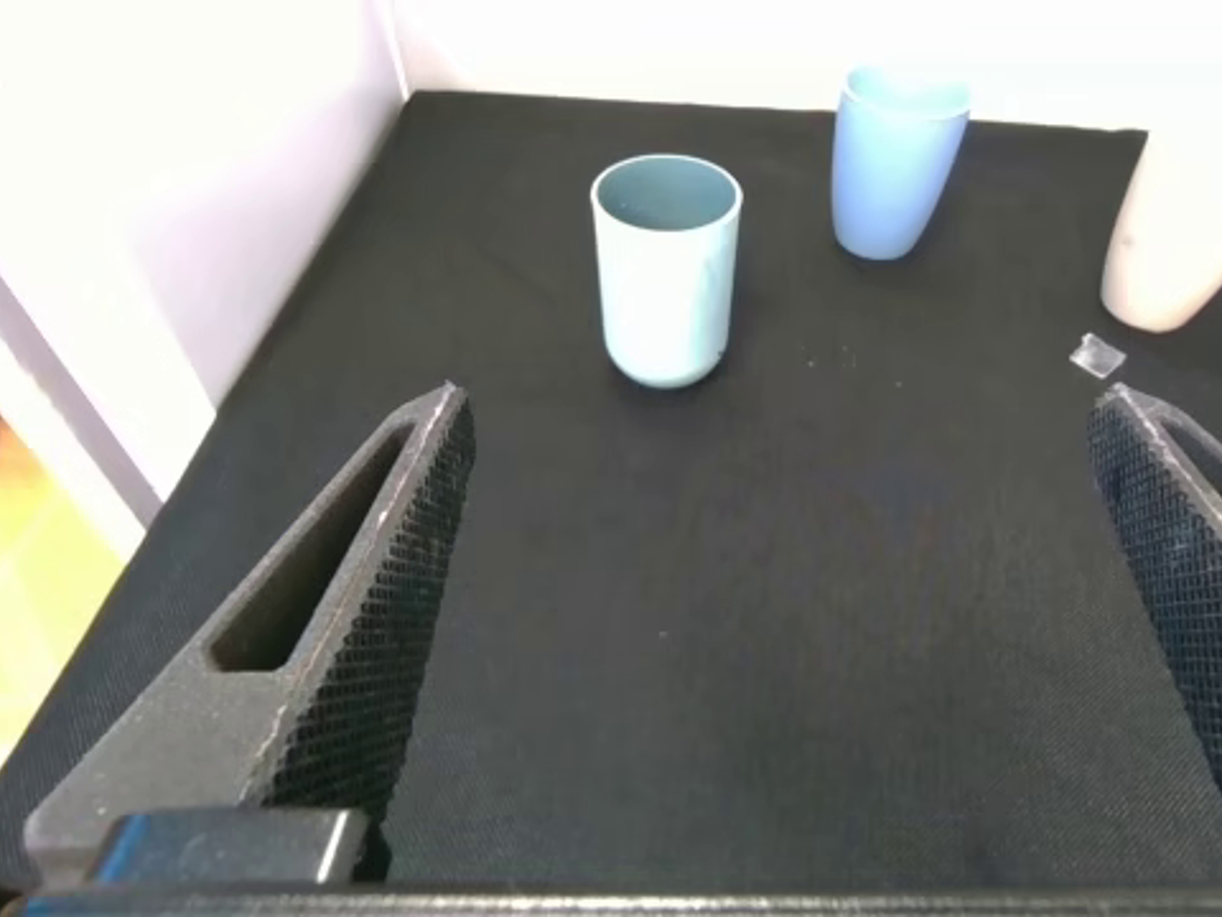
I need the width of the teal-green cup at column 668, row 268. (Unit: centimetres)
6.5 cm

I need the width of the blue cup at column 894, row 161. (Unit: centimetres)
7.0 cm

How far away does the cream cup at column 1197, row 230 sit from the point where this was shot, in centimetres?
43.3 cm

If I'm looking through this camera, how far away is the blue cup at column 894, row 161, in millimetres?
467 mm

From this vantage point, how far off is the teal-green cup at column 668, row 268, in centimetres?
37.6 cm

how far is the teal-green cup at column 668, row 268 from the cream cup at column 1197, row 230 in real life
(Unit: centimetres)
28.6 cm

